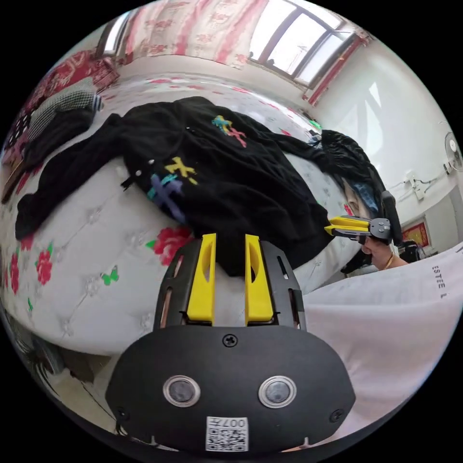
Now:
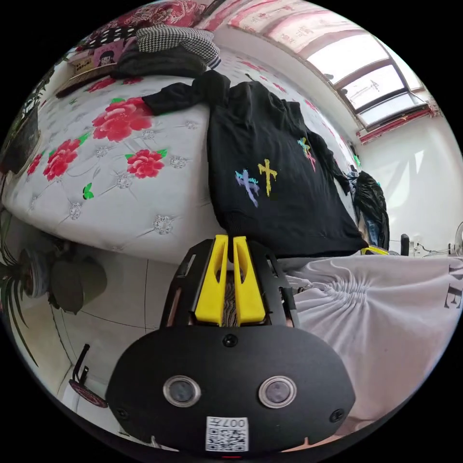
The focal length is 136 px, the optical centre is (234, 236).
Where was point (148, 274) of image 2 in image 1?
hidden
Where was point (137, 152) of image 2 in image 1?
[38, 261]
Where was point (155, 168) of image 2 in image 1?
[48, 273]
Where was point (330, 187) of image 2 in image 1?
[285, 168]
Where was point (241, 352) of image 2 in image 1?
on the gripper
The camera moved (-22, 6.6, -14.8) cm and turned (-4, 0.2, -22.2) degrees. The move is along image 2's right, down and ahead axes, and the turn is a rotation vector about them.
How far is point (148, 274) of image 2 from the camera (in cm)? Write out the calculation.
In image 1: hidden, so can't triangulate
Depth by eye ≈ 87.2 cm
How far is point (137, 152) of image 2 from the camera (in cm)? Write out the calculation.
In image 1: (38, 261)
Lens distortion: too large to triangulate
Depth by eye ≈ 22.3 cm
